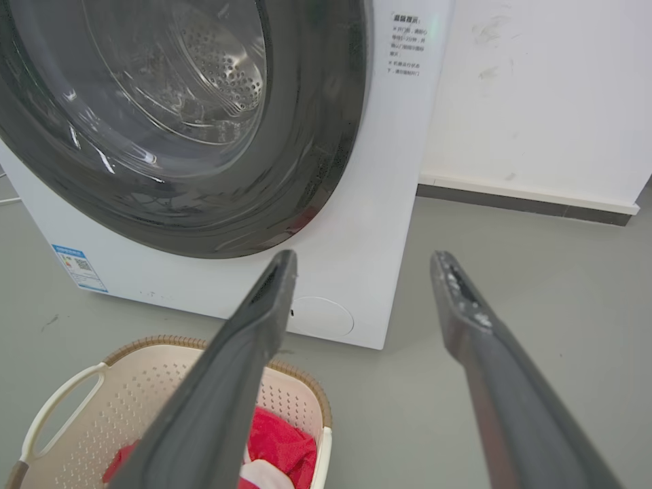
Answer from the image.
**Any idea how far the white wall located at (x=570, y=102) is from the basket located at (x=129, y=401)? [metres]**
1.116 m

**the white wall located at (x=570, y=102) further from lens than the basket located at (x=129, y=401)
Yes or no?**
yes

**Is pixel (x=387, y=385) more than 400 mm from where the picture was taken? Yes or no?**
yes

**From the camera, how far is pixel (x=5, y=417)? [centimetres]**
54.7 cm

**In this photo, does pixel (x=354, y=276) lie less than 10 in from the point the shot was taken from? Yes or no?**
no

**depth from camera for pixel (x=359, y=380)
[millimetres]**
585 mm

